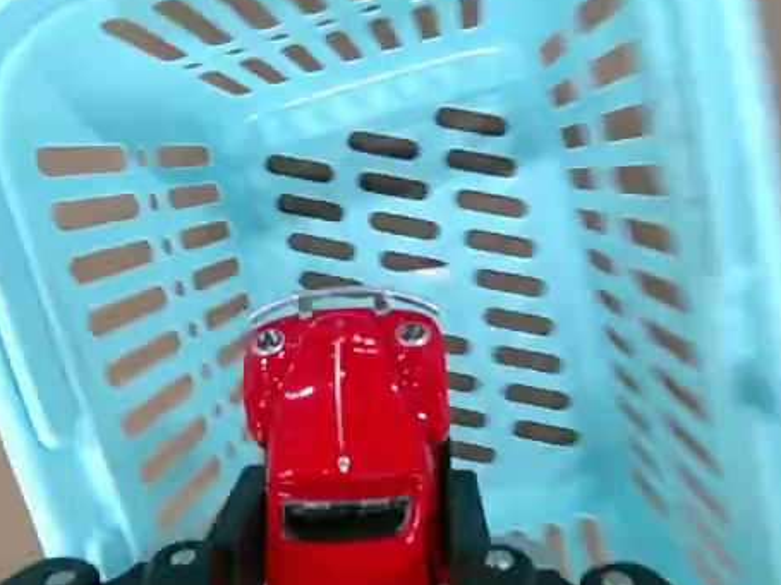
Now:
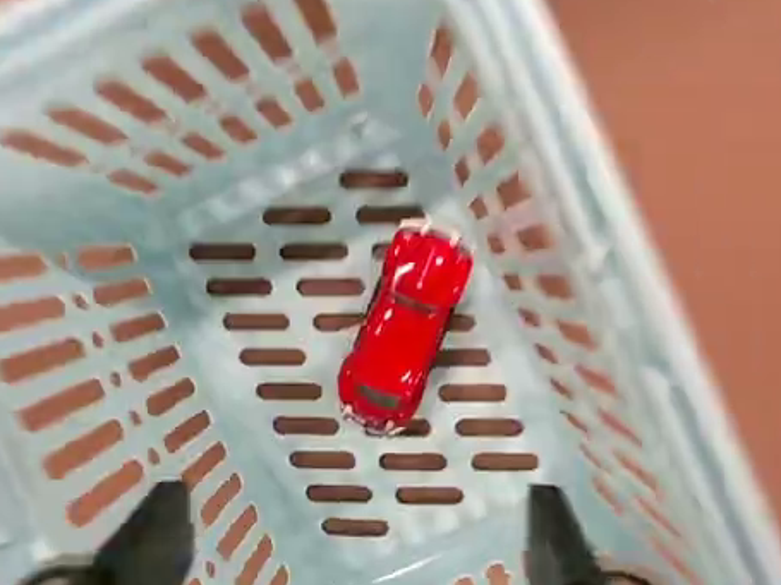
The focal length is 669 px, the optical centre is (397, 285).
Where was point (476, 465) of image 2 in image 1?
[515, 432]
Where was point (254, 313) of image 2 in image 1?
[321, 237]
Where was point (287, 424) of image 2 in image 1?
hidden
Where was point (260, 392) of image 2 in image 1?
hidden
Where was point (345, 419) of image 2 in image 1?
hidden
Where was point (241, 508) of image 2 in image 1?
hidden
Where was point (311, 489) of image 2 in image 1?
hidden
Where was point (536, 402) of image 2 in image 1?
[591, 383]
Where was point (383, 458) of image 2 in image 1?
hidden
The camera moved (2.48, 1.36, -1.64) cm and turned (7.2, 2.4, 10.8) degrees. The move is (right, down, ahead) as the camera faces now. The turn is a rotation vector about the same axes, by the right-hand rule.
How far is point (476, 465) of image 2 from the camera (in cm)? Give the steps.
Same point in image 1: (515, 432)
Lens distortion: small
With the camera's turn undone = (515, 432) rotated by (-7.2, -2.4, -10.8) degrees = (524, 498)
Shift in x = 524 - 476 = 48 px
Pixels from centre = 524 - 397 = 127 px
Depth = (focal length · move right - pixels from centre · move ahead) / shift = (669 · 2.48 - 127 · (-1.64)) / 48 = (1659.12 - (-208.28)) / 48 = 1867.4 / 48 = 38.9 cm
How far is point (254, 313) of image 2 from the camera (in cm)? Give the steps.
Same point in image 1: (321, 237)
Lens distortion: small
With the camera's turn undone = (321, 237) rotated by (-7.2, -2.4, -10.8) degrees = (293, 339)
Shift in x = 293 - 254 = 39 px
Pixels from centre = 293 - 397 = -104 px
Depth = (focal length · move right - pixels from centre · move ahead) / shift = (669 · 2.48 - (-104) · (-1.64)) / 39 = (1659.12 - 170.56) / 39 = 1488.56 / 39 = 38.2 cm
